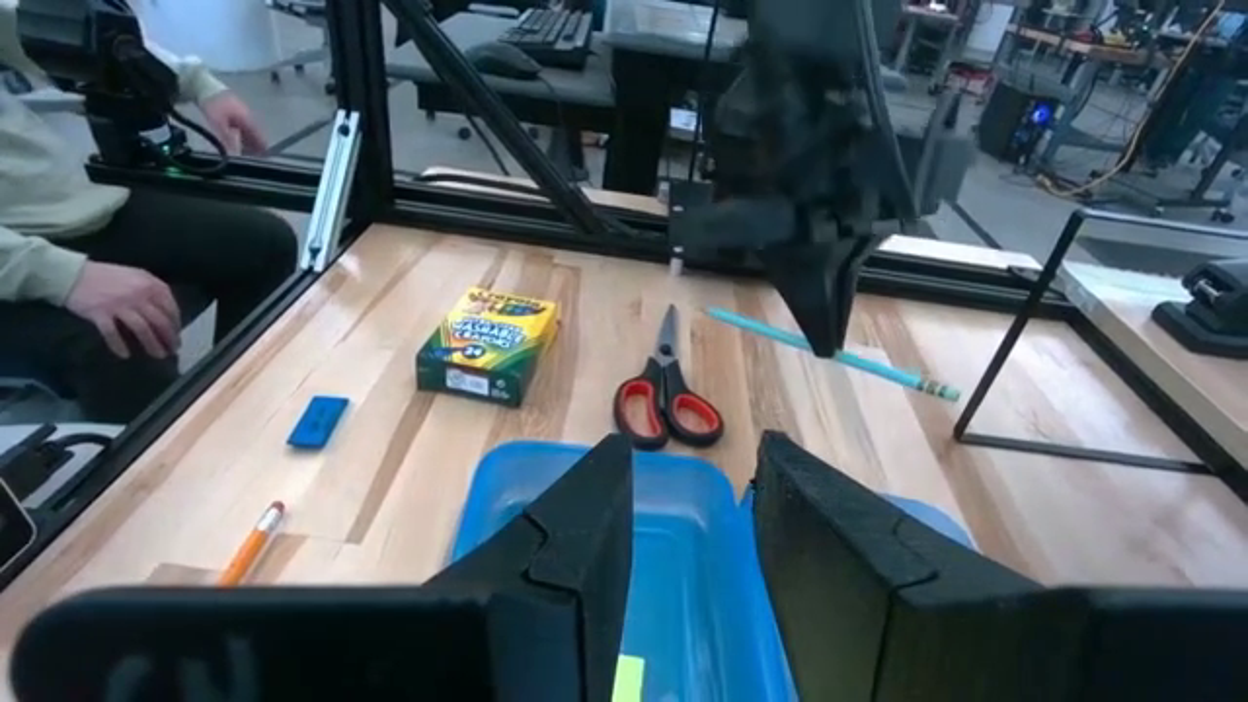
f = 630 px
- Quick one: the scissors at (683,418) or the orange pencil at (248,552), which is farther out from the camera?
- As for the orange pencil at (248,552) and the scissors at (683,418), the farther away is the scissors.
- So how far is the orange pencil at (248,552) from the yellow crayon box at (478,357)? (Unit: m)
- The distance of the orange pencil at (248,552) from the yellow crayon box at (478,357) is about 0.173 metres.
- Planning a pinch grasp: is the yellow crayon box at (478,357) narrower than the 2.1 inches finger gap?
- Nope
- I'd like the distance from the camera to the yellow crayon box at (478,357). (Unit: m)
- Measured from the camera, the yellow crayon box at (478,357) is 0.424 metres away.
